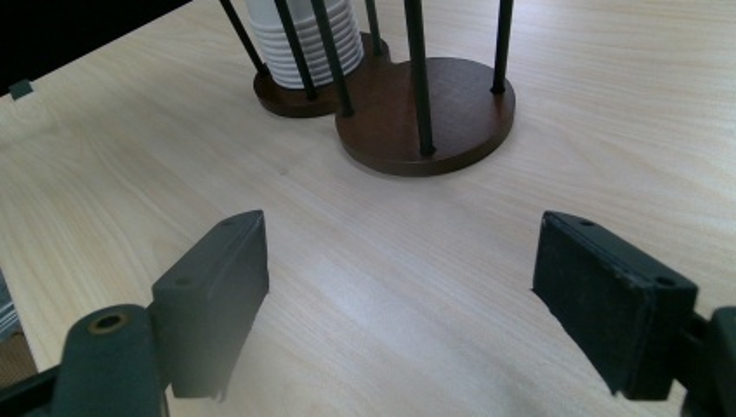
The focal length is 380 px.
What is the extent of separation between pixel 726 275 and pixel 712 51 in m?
0.162

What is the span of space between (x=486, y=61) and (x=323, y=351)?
0.221 meters

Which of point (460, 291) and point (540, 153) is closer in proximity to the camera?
point (460, 291)

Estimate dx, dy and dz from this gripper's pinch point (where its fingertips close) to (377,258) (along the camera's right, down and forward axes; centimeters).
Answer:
(-0.4, 1.4, 6.2)

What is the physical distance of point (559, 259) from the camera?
0.290ft

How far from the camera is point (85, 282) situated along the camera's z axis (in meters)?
0.202

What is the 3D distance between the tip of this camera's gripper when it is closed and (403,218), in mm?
75

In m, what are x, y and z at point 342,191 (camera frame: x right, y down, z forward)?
(-0.013, -0.009, 0.207)

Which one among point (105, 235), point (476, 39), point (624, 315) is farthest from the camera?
point (476, 39)

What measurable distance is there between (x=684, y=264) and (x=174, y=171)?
10.97 inches

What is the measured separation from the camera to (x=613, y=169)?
18.0 centimetres

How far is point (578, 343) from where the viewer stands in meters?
0.083

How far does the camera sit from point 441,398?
13.0 centimetres

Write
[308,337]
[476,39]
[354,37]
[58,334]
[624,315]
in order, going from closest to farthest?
1. [624,315]
2. [308,337]
3. [58,334]
4. [354,37]
5. [476,39]

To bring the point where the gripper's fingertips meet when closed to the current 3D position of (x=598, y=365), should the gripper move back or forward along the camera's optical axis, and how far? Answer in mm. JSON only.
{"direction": "back", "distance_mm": 35}

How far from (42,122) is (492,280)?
1.380 feet

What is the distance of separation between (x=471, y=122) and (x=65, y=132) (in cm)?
34.3

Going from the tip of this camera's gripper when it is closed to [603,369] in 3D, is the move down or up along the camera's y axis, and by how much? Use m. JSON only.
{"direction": "down", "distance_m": 0.024}

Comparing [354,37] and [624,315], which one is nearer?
[624,315]

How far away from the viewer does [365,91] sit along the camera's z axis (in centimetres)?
25.2

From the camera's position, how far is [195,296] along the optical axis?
2.45 inches

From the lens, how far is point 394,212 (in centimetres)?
19.0

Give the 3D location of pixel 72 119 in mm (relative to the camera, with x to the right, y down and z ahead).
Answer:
(-269, -82, 341)

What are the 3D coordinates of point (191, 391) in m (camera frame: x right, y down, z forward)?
(-0.031, 0.033, 0.067)

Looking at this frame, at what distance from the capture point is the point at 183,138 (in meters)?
0.279

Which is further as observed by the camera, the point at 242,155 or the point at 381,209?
the point at 242,155

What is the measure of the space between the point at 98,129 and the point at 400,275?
30.2cm
